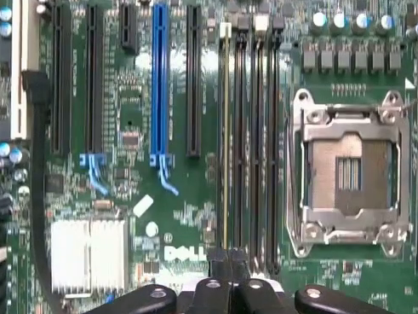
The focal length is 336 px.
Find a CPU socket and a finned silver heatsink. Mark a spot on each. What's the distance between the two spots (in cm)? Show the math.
CPU socket: at (351, 171), depth ≈ 20.6 cm
Finned silver heatsink: at (88, 256), depth ≈ 20.1 cm
Offset in the image plane ≈ 16.7 cm
Depth offset = 20.6 - 20.1 = 0.5 cm
Distance = √(offset in the image plane² + depth offset²) = √(16.7² + 0.5²) = 16.7 cm
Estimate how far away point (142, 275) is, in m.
0.209
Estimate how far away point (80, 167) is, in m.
0.209
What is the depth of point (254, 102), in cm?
20.7
